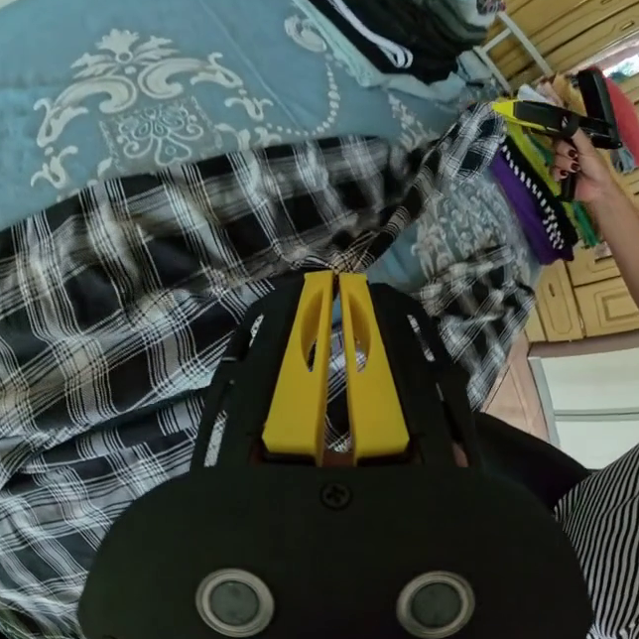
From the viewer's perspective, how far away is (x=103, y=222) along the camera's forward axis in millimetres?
252

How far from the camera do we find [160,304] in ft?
0.914

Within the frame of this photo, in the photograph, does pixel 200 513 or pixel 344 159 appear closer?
pixel 200 513

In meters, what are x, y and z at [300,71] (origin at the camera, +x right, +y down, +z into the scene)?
(-0.044, -0.459, 0.393)

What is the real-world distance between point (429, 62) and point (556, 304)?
215.4 centimetres

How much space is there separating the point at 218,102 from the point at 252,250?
9.75 inches

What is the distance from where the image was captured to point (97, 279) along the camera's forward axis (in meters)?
0.247

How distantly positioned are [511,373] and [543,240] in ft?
5.837

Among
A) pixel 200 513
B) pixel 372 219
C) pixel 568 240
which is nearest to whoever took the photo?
pixel 200 513

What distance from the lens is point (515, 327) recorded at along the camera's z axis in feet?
1.843

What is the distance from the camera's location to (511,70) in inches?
37.05

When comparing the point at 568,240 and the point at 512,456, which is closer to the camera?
the point at 512,456

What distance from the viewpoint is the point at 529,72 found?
34.20 inches

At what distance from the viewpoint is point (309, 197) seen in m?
0.374

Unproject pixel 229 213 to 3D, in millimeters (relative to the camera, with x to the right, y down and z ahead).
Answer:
(-113, -128, 320)

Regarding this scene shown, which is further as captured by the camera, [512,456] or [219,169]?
[512,456]

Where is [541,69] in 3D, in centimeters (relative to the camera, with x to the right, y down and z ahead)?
(120.0, -131.2, 79.6)

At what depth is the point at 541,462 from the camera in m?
0.444

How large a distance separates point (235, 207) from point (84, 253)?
191mm

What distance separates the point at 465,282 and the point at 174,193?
51.9 cm

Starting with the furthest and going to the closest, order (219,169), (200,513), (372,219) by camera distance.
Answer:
(372,219), (219,169), (200,513)

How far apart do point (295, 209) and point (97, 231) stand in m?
0.253

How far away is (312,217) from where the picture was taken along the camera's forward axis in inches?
14.64
